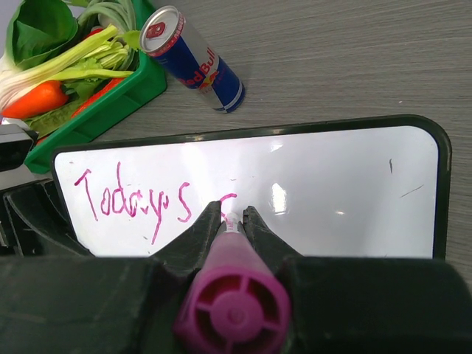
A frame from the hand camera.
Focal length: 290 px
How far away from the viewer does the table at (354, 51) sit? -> ~314 millimeters
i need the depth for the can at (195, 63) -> ~294 millimeters
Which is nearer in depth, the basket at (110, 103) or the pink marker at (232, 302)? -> The pink marker
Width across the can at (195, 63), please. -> ~47 millimeters
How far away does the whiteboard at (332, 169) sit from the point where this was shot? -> ~164 millimeters
